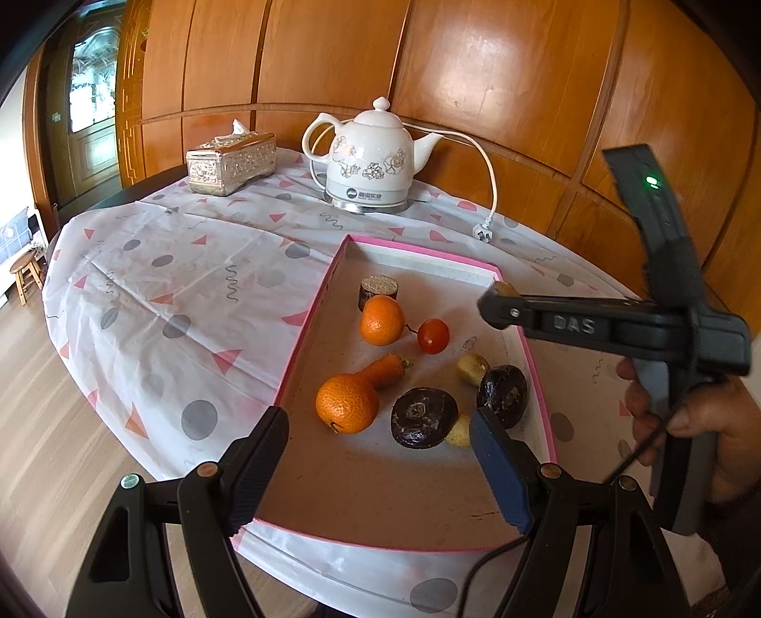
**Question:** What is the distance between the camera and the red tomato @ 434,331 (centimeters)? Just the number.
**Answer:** 23.6

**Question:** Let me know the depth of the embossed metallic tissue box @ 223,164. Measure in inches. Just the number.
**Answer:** 16.3

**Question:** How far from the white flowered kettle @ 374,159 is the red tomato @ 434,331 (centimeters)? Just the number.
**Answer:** 30.8

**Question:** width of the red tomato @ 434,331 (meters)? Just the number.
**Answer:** 0.027

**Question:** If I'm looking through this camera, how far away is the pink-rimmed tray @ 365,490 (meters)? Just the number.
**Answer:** 0.162

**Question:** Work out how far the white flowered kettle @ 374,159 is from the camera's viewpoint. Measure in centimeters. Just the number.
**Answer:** 39.1

